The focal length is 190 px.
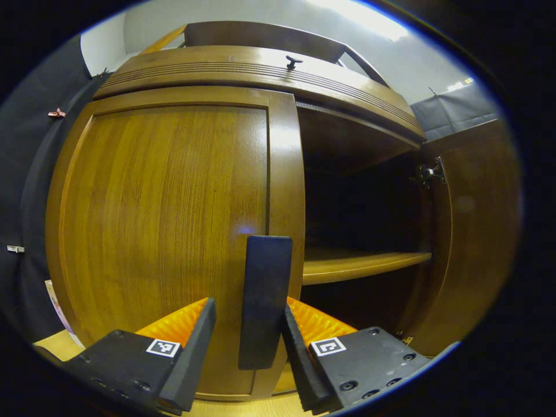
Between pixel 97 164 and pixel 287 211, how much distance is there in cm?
18.8

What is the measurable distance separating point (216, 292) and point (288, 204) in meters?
0.102

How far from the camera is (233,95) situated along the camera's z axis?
0.154 metres

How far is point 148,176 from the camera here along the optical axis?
0.125m

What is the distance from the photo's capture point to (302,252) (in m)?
0.152

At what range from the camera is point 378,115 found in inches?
8.34

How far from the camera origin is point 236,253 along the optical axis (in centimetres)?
13.9

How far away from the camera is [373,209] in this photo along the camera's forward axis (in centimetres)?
40.8

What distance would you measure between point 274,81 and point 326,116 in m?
0.081

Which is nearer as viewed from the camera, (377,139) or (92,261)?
(92,261)

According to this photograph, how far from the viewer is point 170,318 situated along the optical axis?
0.269ft

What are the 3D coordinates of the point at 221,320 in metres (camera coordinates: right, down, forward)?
(-0.044, 0.110, 0.127)

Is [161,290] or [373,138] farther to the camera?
[373,138]

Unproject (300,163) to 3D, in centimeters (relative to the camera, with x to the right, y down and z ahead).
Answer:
(2.1, -4.5, 16.1)

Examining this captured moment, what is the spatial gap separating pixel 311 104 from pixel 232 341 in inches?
12.00

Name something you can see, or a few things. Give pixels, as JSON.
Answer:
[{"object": "shelf", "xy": [361, 263]}]

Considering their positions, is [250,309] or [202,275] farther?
[202,275]

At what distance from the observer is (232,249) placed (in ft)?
0.455
